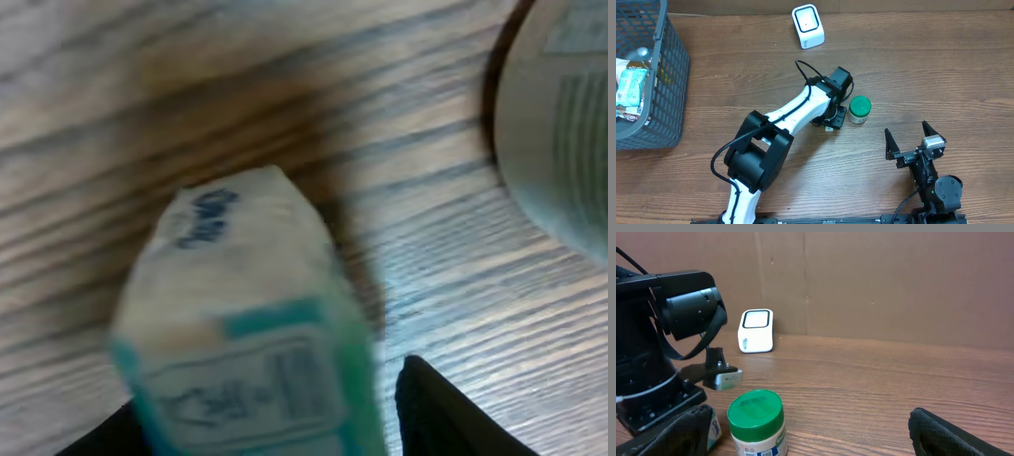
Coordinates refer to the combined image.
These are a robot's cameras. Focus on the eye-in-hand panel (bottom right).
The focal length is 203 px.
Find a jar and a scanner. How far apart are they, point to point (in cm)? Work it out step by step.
Jar: pixel (756, 421), depth: about 22.6 cm
Scanner: pixel (757, 330), depth: about 53.6 cm
Gap in the image plane: about 14.7 cm
Depth gap = 53.6 - 22.6 = 31.0 cm
Distance = sqrt(gap in the image plane^2 + depth gap^2) = sqrt(14.7^2 + 31.0^2) = 34.3 cm
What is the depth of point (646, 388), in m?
0.20
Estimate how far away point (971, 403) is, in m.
0.36
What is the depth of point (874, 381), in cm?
42.5
